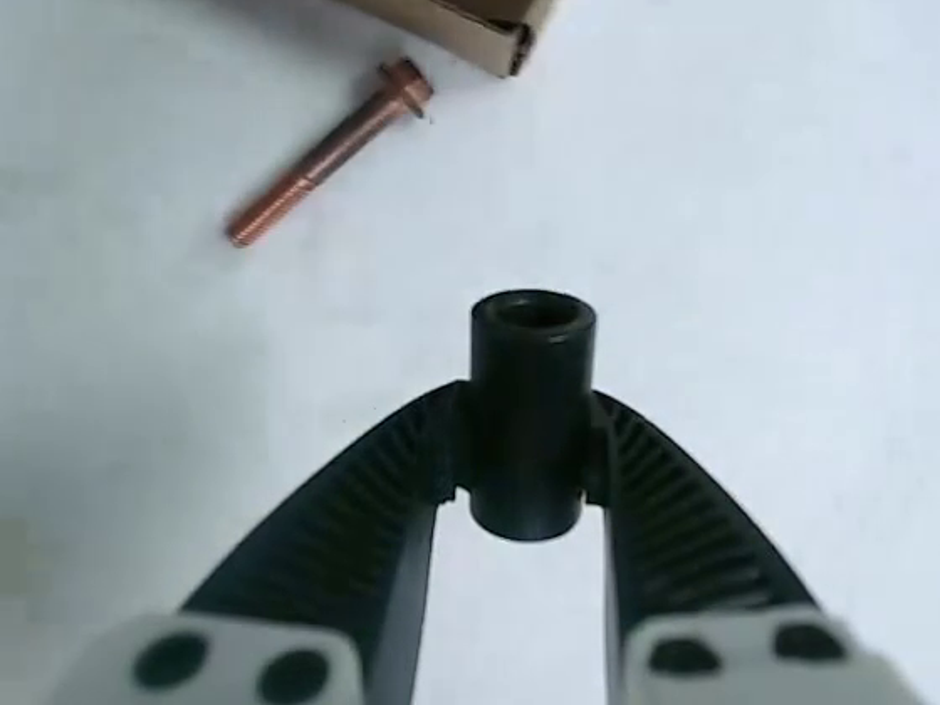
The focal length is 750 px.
how long is the black sleeve
Roughly is fine.
4 centimetres
Does the width of the black sleeve exceed 5 centimetres?
no
